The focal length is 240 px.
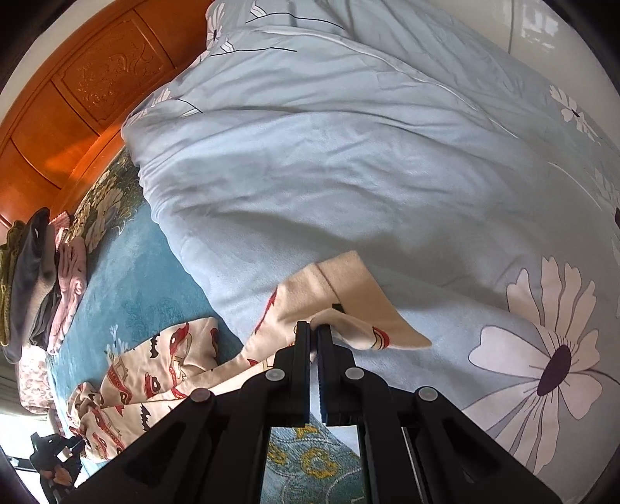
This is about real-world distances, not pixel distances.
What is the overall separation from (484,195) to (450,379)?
0.174 m

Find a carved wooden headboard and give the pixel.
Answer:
[78,97]

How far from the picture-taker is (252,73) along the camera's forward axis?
1.036 feet

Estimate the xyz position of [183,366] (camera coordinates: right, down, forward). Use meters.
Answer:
(-0.135, 0.108, 0.212)

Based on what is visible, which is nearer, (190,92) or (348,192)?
(348,192)

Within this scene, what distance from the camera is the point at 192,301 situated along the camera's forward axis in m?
0.287

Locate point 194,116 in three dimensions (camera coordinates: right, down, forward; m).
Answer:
(-0.207, -0.270, 0.330)

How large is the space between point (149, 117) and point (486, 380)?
793 mm

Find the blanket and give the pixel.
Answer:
(128, 295)

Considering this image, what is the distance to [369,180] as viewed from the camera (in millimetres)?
223

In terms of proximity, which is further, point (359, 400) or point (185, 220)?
point (185, 220)

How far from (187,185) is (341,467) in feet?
1.320

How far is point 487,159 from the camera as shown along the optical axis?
188 millimetres

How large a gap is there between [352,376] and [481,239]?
0.183 metres

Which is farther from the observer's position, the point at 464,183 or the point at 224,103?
the point at 224,103

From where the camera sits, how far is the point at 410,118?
22.4 centimetres

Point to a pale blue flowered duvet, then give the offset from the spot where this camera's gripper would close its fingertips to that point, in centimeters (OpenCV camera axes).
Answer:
[349, 163], offset (4.1, -14.5, 10.4)

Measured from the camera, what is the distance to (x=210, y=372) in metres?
0.210

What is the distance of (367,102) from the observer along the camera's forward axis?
0.250m

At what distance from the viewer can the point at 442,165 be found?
0.202 metres
